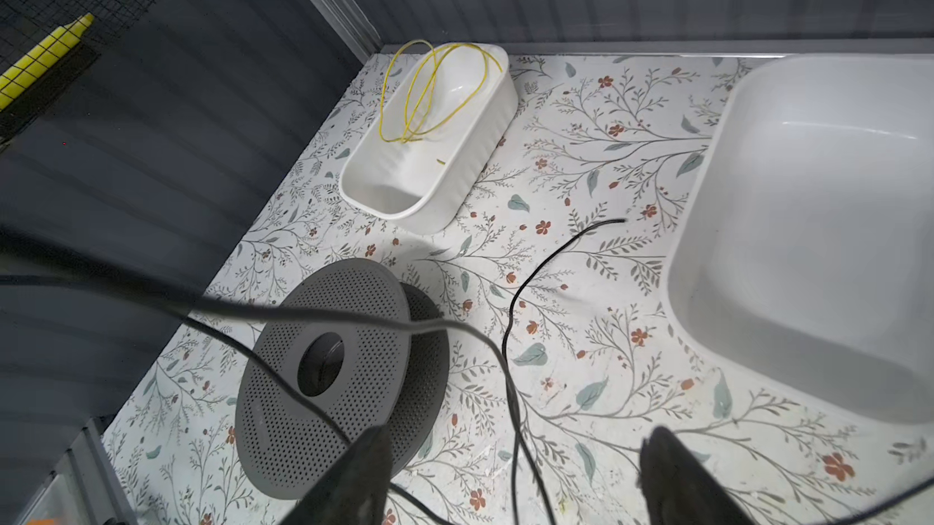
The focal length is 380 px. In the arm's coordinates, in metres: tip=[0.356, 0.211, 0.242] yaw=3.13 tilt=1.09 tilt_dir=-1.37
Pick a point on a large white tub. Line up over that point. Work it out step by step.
Large white tub: pixel (860, 232)
Spot straight below the gripper: (629, 478)
Offset right in the picture ≈ 0.196 m
Offset up in the picture ≈ 0.145 m
Picture right, in the arm's axes = (cos(yaw), sin(yaw)) = (cos(3.13), sin(3.13)) = (-1.000, 0.012)
Picture up, in the arm's axes = (-sin(yaw), cos(yaw)) = (-0.012, -1.000)
Move = offset right × picture right + offset up × picture up = 0.196 × (-1.000, 0.012) + 0.145 × (-0.012, -1.000) = (-0.198, -0.143) m
Goal = tip + move = (0.356, 0.211) + (-0.198, -0.143) = (0.158, 0.068) m
Length of the move = √((-0.198)² + (-0.143)²) = 0.244 m
Already lined up (within 0.02 m)? 0.244 ≥ 0.02, so no
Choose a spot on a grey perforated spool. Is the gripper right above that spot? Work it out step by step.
Grey perforated spool: pixel (325, 370)
Spot straight below the gripper: (629, 478)
Offset right in the picture ≈ -0.268 m
Offset up in the picture ≈ 0.087 m
Picture right, in the arm's axes = (cos(yaw), sin(yaw)) = (cos(3.13), sin(3.13)) = (-1.000, 0.012)
Picture up, in the arm's axes = (-sin(yaw), cos(yaw)) = (-0.012, -1.000)
Move = offset right × picture right + offset up × picture up = -0.268 × (-1.000, 0.012) + 0.087 × (-0.012, -1.000) = (0.267, -0.090) m
Goal = tip + move = (0.356, 0.211) + (0.267, -0.090) = (0.623, 0.121) m
Length of the move = √(0.267² + (-0.090)²) = 0.282 m
Lined up (within 0.02 m)? 0.282 ≥ 0.02, so no
